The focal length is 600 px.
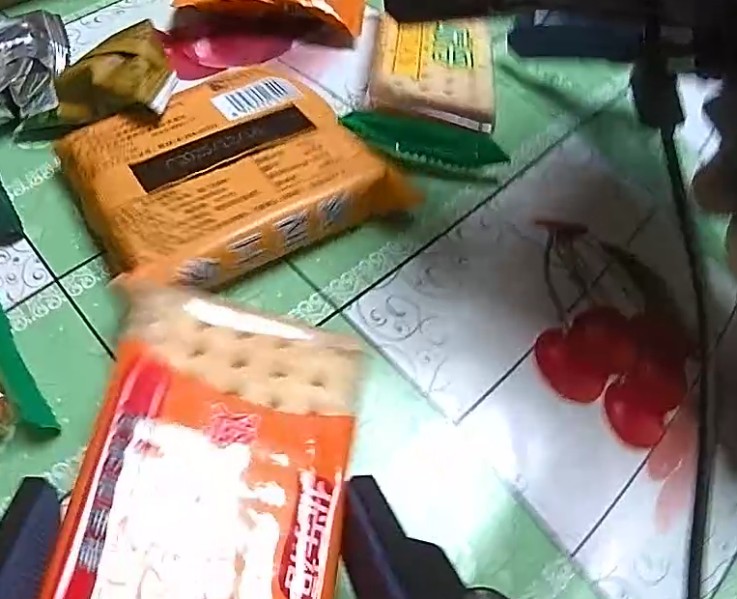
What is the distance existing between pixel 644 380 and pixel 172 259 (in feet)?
0.483

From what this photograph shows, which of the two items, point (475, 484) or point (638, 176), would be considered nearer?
point (475, 484)

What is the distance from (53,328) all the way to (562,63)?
251mm

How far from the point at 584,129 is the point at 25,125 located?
0.741ft

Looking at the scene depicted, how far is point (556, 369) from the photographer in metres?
0.170

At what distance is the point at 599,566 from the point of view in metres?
0.141

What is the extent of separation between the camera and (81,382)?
144 millimetres

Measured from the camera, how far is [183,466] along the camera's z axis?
0.349 ft

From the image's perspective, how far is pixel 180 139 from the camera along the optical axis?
174mm

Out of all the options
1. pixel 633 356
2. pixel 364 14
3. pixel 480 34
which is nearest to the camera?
pixel 633 356

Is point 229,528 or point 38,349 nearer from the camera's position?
point 229,528

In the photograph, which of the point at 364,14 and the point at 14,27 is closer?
the point at 14,27

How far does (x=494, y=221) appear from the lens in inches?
7.80

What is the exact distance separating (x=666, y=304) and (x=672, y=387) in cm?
3.2

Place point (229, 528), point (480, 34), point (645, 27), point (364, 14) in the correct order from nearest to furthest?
point (229, 528), point (645, 27), point (480, 34), point (364, 14)

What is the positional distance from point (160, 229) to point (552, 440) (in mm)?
122

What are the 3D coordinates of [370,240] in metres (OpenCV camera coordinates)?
(0.001, -0.018, 0.186)

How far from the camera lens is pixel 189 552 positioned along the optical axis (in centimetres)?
9.6

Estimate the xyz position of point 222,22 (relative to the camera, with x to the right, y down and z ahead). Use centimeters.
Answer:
(-6.0, -12.8, 24.6)

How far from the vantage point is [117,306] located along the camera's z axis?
0.520 ft

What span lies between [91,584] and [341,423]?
0.060 metres

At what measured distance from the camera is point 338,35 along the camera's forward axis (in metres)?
0.250

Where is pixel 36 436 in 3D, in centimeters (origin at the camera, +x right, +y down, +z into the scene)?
(-8.4, 3.6, 13.3)
